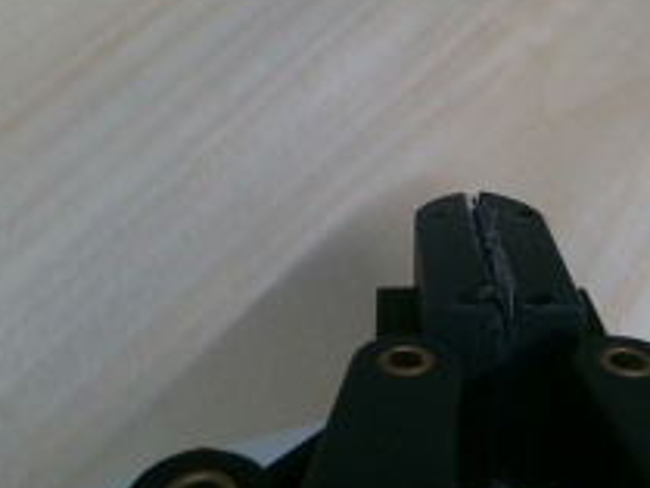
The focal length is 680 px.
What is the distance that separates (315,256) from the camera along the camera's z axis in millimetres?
122

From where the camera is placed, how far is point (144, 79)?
130mm

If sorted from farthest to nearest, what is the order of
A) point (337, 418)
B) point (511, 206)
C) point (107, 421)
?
point (107, 421)
point (511, 206)
point (337, 418)

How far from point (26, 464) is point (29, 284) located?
29 millimetres

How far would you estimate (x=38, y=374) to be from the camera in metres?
0.118

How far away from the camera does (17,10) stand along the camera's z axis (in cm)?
13.3

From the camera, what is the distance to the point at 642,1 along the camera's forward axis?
134mm

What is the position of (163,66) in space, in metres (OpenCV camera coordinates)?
(-0.030, -0.034, 0.130)

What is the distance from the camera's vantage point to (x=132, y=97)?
129mm

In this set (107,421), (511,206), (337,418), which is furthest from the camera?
(107,421)

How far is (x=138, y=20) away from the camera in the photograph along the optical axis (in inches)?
5.23

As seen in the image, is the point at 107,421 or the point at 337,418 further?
the point at 107,421

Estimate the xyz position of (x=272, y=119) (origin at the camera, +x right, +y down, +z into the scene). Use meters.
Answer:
(-0.010, -0.023, 0.128)

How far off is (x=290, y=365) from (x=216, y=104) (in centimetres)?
5.0

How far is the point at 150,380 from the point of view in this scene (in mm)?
117

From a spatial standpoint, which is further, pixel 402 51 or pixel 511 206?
pixel 402 51

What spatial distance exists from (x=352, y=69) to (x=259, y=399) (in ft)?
0.208

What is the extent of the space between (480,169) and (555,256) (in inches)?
1.80

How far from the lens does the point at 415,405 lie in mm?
65

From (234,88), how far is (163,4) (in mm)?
23

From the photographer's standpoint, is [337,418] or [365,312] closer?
[337,418]

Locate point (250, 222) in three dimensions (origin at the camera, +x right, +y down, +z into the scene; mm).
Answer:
(-13, -4, 123)
